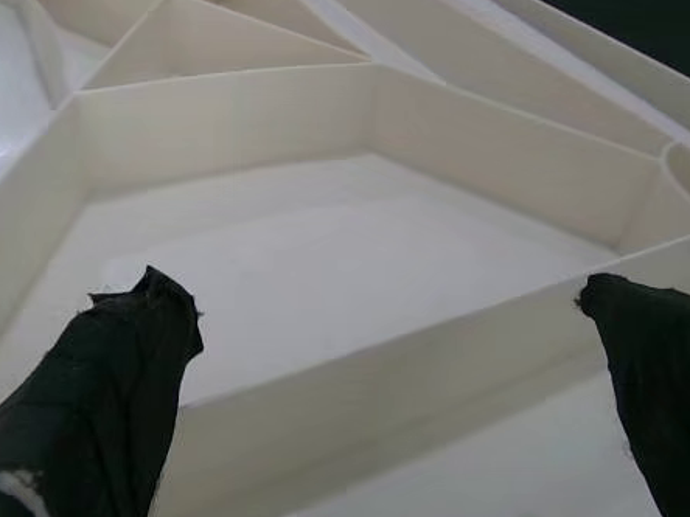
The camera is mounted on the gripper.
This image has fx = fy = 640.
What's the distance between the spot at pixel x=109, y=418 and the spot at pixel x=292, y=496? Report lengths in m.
approx. 0.068m

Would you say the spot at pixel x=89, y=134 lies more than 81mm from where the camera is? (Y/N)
Y

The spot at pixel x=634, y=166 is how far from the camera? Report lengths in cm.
approx. 20.0cm

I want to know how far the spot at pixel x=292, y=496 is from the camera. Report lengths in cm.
approx. 12.8cm

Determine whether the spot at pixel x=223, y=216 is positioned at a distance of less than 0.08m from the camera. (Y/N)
N

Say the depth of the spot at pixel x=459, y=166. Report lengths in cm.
approx. 22.6cm

